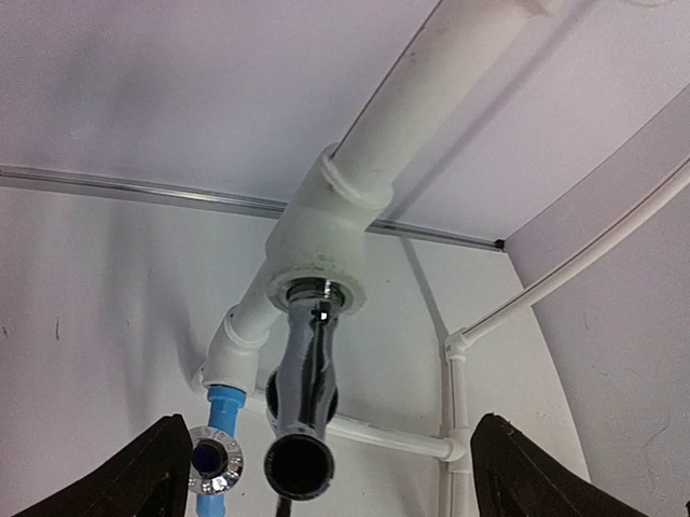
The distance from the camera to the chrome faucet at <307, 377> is 0.112m.
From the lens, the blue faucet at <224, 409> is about 0.224m away.
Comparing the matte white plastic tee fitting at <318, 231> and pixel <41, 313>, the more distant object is pixel <41, 313>.
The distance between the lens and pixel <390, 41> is 0.388m.
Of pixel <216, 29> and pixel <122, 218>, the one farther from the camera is pixel <122, 218>.
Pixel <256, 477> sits 0.338m from the camera.
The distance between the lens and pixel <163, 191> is 0.486m.
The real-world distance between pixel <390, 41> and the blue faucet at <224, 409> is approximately 0.418m.
